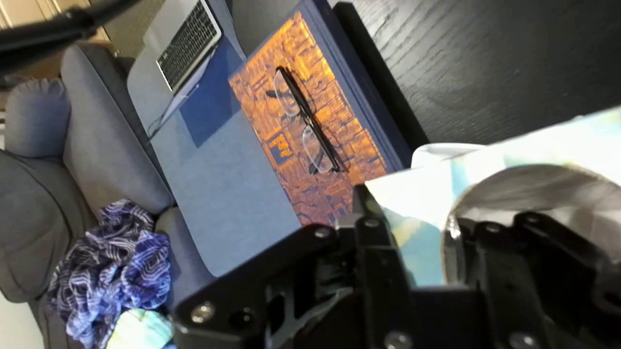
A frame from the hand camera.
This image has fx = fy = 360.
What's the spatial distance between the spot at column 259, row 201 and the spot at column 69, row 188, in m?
1.24

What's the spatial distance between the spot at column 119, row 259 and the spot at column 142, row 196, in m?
0.24

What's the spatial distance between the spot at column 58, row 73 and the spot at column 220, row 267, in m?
1.61

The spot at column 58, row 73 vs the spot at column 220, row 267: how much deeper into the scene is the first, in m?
0.80

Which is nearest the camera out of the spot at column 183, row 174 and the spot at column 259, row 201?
spot at column 259, row 201

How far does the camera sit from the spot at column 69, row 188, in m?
1.69

